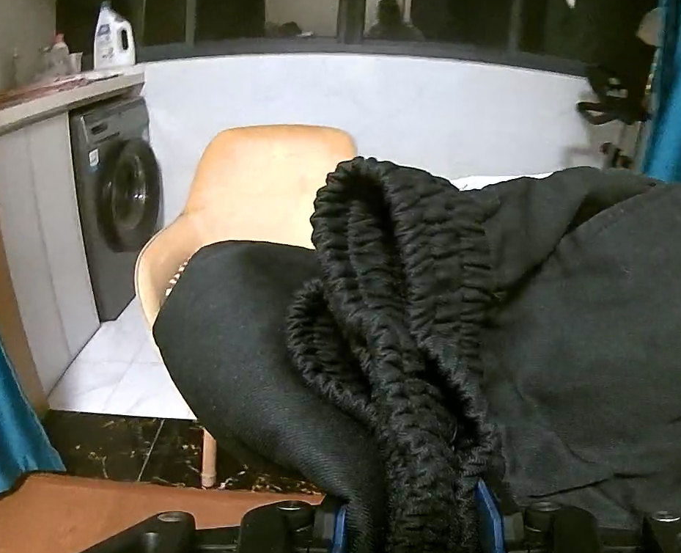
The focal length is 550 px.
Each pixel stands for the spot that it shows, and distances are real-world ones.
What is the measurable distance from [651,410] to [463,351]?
0.083 m

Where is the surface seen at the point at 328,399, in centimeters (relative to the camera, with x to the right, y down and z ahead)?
(-0.3, 3.2, 14.0)

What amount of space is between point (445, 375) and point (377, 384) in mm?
17

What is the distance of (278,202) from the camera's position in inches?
49.72

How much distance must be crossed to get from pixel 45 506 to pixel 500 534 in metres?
1.344

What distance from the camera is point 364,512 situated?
116 millimetres

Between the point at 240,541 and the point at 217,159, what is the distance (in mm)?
1304

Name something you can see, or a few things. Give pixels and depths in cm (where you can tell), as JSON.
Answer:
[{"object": "tan chair", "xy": [240, 189], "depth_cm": 128.1}, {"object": "washing machine", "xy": [119, 196]}, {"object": "dark marble strip", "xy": [138, 445], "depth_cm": 132.9}, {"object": "black trousers", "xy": [674, 334]}]

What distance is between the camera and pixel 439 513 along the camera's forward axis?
0.375ft

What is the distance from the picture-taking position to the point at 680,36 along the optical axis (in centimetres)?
78.2

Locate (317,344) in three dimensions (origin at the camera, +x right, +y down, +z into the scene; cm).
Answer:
(-0.6, 1.8, 14.9)

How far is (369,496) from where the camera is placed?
0.119m

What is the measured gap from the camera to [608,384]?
168 millimetres

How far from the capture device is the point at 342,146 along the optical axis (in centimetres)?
132.8

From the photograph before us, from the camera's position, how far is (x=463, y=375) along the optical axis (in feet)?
0.428
